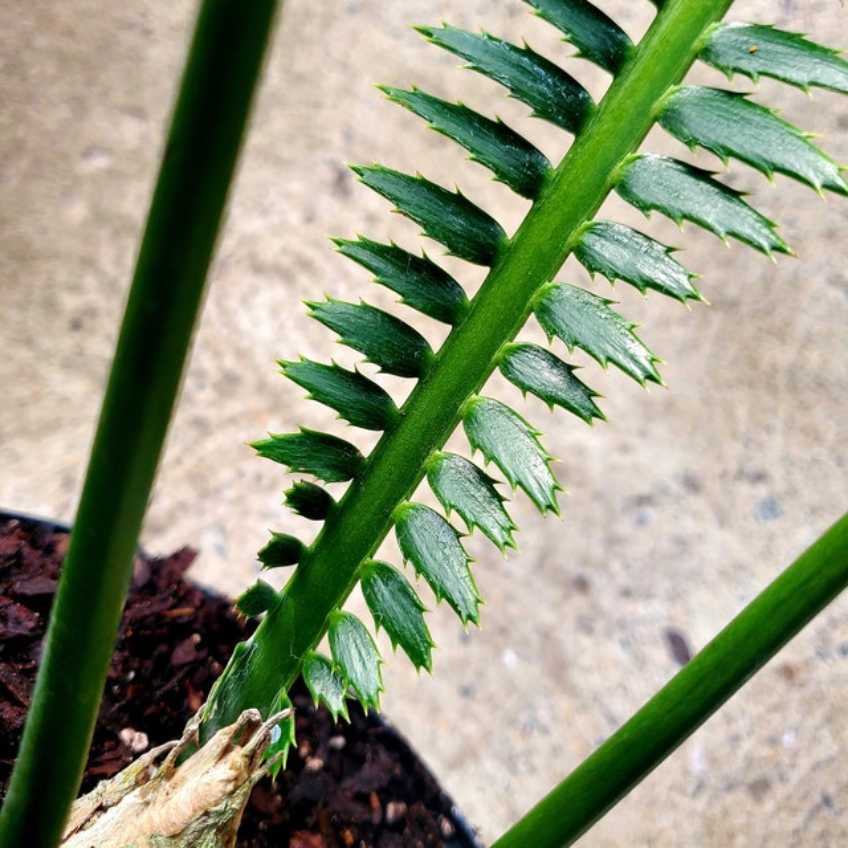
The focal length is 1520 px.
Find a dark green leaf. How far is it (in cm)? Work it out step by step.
Pixel: (696, 200)
Edge pixels: (623, 168), (790, 251)
Size in the image = √((790 - 623)² + (251 - 168)²) = 186 px
True size ≈ 4.4 cm
Depth = focal length × true size / size in the image = 1520 × 4.4 / 186 = 36.0 cm
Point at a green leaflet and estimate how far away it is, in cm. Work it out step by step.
Pixel: (520, 74)
Edge pixels: (418, 27), (590, 115)
Size in the image = √((590 - 418)² + (115 - 27)²) = 193 px
True size ≈ 4.8 cm
Depth = focal length × true size / size in the image = 1520 × 4.8 / 193 = 37.8 cm
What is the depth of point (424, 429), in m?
0.38
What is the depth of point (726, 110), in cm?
35.8
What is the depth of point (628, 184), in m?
0.36
